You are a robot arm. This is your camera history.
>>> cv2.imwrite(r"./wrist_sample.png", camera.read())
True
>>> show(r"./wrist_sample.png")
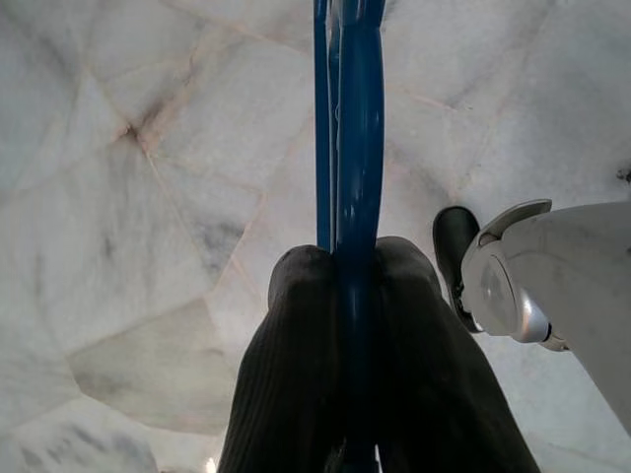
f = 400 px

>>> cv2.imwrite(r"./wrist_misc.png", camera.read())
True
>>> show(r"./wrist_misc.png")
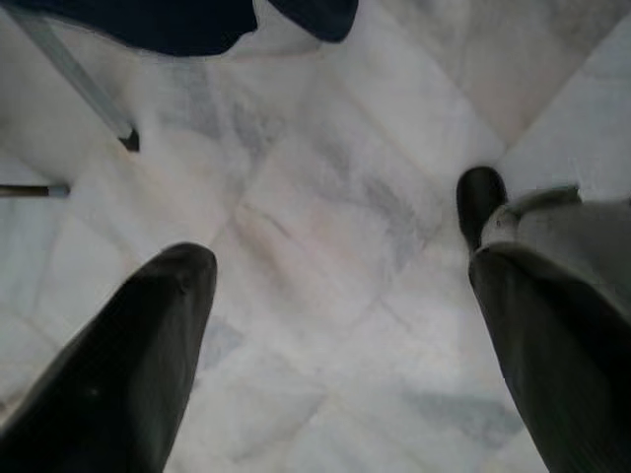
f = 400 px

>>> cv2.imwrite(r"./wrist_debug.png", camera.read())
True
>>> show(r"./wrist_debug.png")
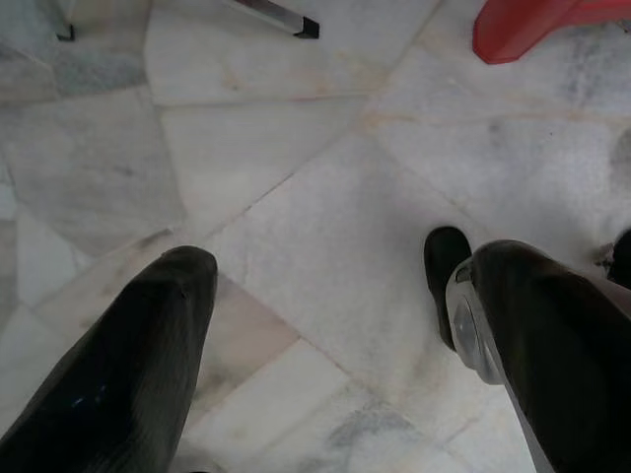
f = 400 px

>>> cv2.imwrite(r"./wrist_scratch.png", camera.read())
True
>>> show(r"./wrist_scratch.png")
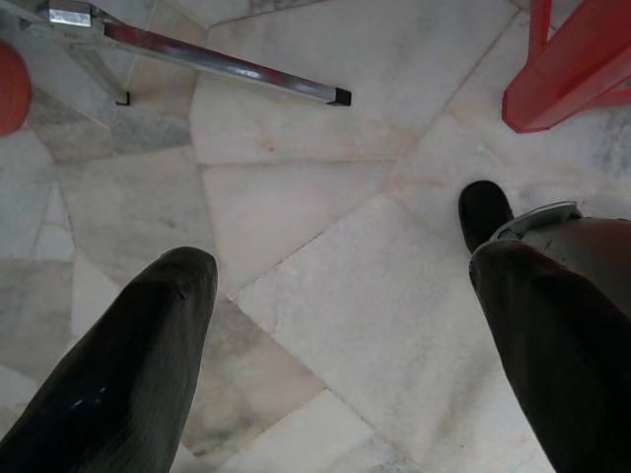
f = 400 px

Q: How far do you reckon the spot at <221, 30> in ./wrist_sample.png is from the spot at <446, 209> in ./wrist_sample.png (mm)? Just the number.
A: 457
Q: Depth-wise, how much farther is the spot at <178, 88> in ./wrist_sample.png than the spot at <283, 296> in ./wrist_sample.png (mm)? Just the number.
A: 597
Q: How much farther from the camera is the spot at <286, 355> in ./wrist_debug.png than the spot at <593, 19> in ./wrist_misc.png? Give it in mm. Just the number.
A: 149
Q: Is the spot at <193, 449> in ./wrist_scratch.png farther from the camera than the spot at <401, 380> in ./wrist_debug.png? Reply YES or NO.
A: YES
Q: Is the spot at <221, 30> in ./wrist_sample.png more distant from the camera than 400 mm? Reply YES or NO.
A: YES
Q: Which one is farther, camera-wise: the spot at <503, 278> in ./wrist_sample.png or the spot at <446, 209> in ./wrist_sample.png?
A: spot at <446, 209> in ./wrist_sample.png
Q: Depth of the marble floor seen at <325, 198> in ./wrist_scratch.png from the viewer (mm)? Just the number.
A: 662
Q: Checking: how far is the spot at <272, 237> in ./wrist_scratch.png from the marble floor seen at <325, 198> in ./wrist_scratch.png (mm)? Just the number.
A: 115
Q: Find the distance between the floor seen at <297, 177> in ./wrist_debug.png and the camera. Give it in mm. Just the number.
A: 641
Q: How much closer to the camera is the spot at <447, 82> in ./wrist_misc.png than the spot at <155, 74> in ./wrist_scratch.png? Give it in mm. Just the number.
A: 135
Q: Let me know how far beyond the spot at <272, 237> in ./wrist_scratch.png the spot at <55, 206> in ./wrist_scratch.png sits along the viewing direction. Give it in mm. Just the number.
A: 110
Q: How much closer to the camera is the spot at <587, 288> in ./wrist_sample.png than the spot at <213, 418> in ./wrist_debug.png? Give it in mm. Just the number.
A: 522
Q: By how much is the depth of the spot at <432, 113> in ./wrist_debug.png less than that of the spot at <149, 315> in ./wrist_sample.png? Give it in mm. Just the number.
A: 130
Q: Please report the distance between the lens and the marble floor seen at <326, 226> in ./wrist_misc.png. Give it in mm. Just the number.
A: 643
